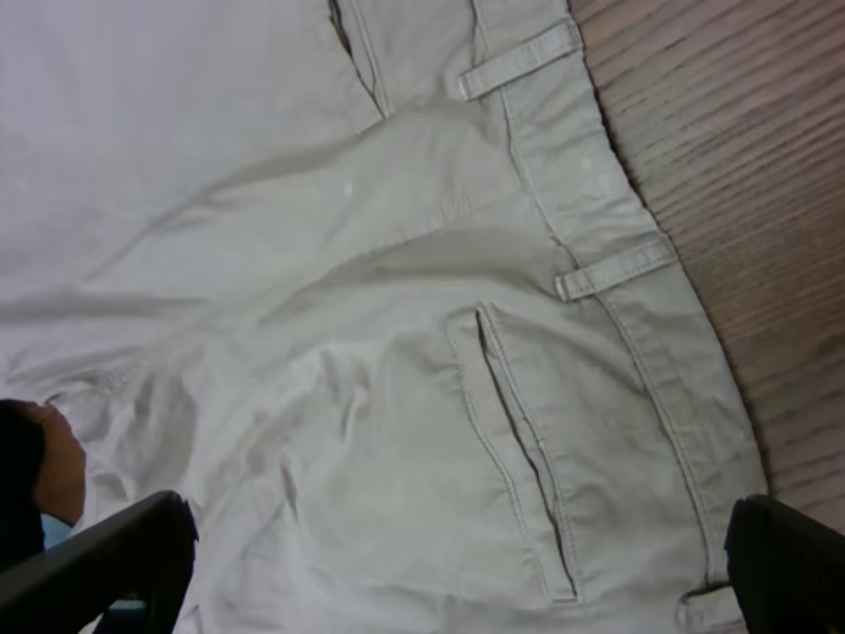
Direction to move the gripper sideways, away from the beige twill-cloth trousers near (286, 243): right.
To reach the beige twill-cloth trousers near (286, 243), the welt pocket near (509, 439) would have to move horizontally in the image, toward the left.
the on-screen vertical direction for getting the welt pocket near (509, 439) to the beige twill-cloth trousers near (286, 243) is up
